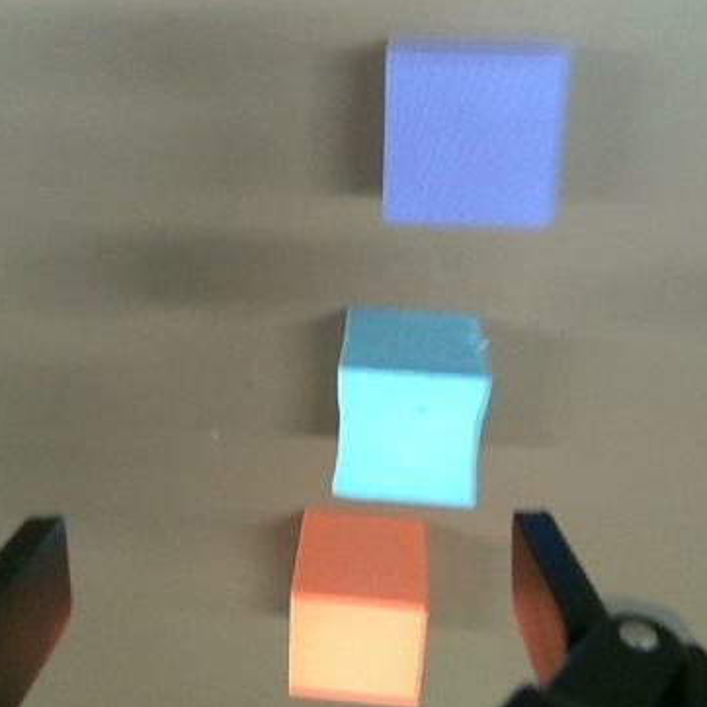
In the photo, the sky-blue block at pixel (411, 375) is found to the right of the gripper.
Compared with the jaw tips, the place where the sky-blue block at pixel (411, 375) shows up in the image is higher.
